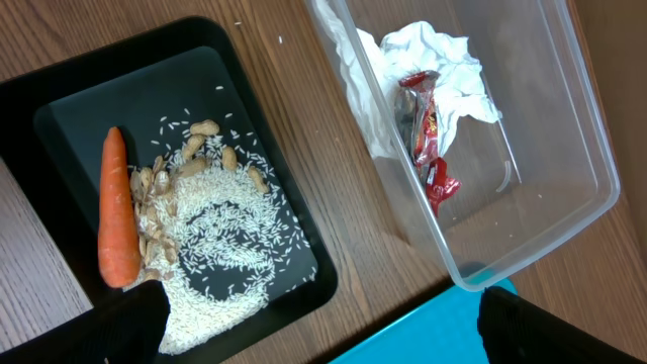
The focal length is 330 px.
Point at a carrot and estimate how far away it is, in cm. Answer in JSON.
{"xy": [119, 259], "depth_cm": 26.8}
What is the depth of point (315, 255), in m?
0.333
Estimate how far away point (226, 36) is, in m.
0.278
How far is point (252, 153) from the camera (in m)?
0.314
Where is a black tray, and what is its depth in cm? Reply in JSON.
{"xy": [55, 177], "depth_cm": 27.4}
